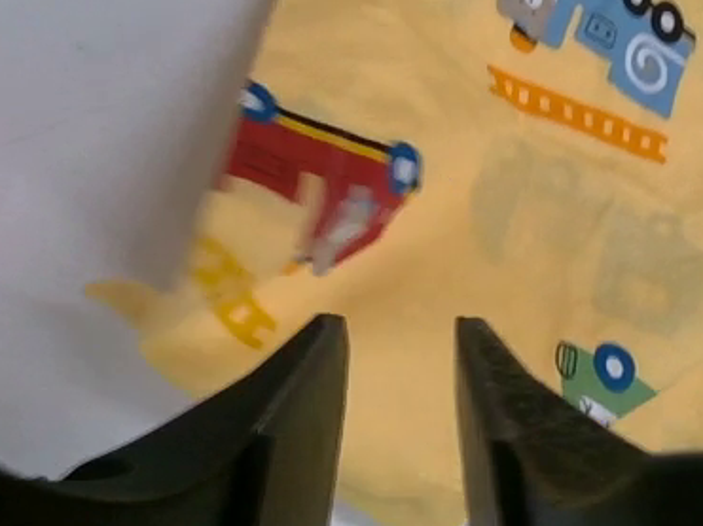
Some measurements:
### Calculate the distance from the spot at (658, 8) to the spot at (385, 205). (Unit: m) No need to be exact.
0.16

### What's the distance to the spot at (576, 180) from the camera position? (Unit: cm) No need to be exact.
31

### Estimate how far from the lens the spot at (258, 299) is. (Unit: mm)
258

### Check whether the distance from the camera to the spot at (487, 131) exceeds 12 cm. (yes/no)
Yes.

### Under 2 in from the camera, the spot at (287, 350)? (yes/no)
No.

